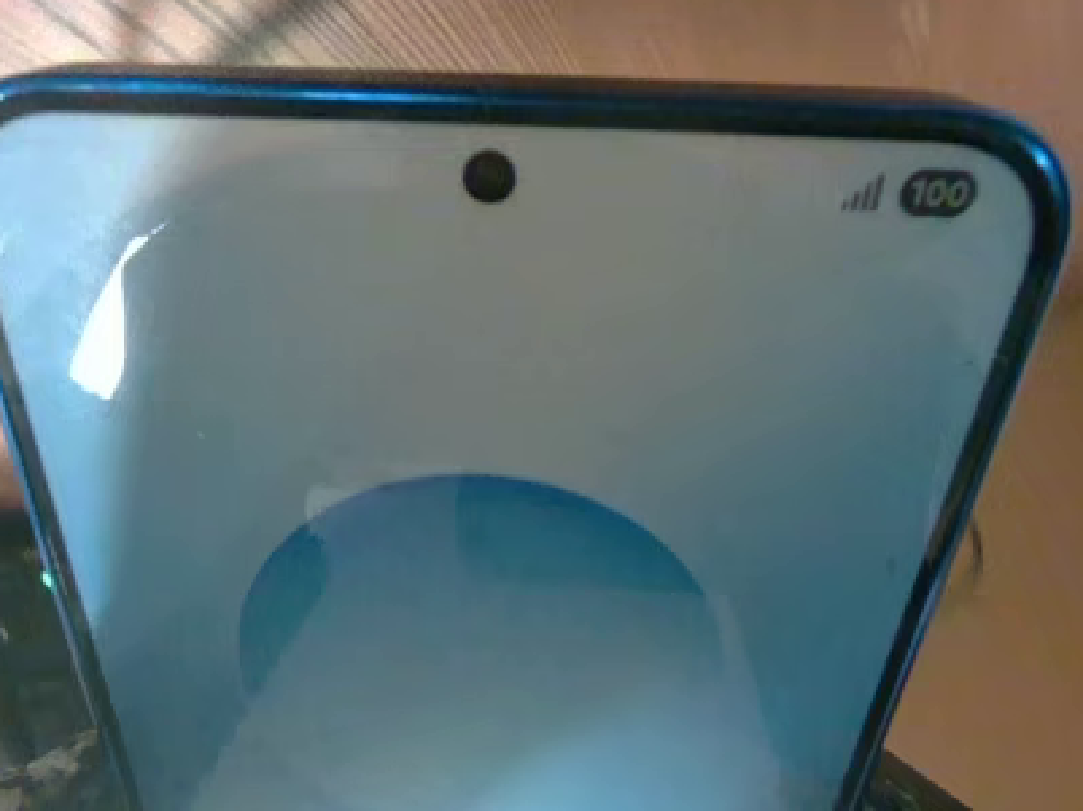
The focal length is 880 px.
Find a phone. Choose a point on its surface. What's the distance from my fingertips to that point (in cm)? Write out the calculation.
Where the fingertips would meet: pixel (490, 788), depth: about 9.5 cm
Phone: pixel (507, 367), depth: about 6.3 cm
Ahead = object depth - fingertip depth = 6.3 - 9.5 = -3.2 cm
Right of the fingertips: about 0.2 cm
Down from the fingertips: about -4.2 cm
Total distance = sqrt(ahead^2 + right^2 + down^2) = sqrt((-3.2)^2 + 0.2^2 + (-4.2)^2) = 5.3 cm
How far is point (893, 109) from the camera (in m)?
0.053
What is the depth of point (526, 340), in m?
0.062
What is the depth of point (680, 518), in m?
0.069
